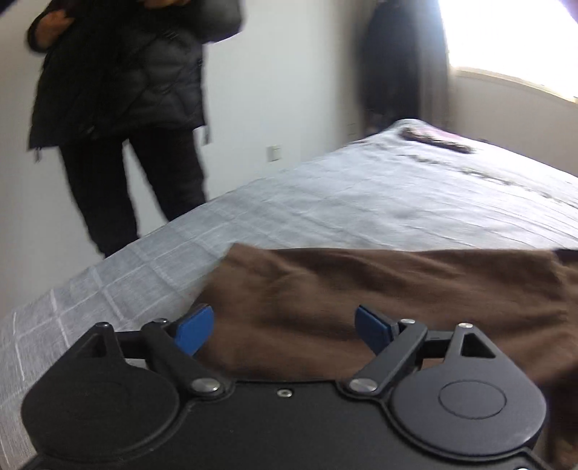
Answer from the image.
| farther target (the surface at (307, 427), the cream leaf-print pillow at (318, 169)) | no cream leaf-print pillow visible |
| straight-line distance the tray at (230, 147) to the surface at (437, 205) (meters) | not in the image |
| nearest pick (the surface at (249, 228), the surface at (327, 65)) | surface at (249, 228) |
